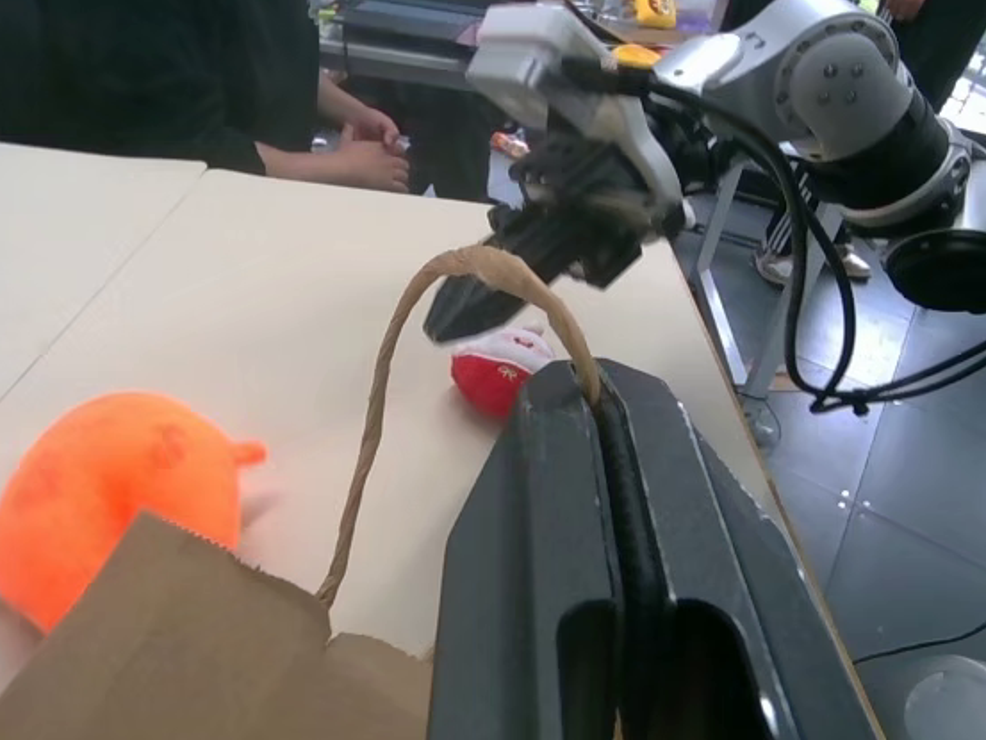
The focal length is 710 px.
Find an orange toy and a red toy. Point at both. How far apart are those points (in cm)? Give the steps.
Orange toy: pixel (122, 455), depth ~ 26.8 cm
Red toy: pixel (491, 370), depth ~ 36.8 cm
Difference across the image ~ 14.2 cm
Depth difference = 36.8 - 26.8 = 10.0 cm
Straight-line distance = sqrt(difference across the image**2 + depth difference**2) = sqrt(14.2**2 + 10.0**2) = 17.4 cm
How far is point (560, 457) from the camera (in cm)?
7.0
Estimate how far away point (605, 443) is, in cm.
7.5
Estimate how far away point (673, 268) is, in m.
0.56
